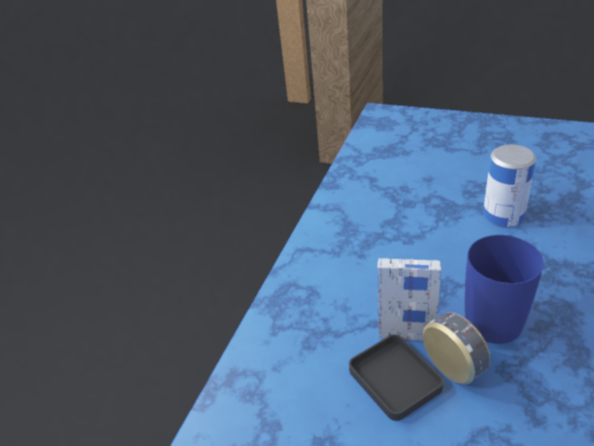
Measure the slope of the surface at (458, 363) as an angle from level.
Around 90 degrees
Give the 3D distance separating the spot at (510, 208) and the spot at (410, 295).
Around 29.1 cm
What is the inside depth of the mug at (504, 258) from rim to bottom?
Around 11.4 cm
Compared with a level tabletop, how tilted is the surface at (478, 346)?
Around 45 degrees
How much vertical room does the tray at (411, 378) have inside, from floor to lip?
Around 1.3 cm
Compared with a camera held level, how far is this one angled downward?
Around 39 degrees
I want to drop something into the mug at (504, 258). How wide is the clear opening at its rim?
Around 8.8 cm
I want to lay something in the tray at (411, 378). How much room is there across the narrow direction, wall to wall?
Around 7.8 cm
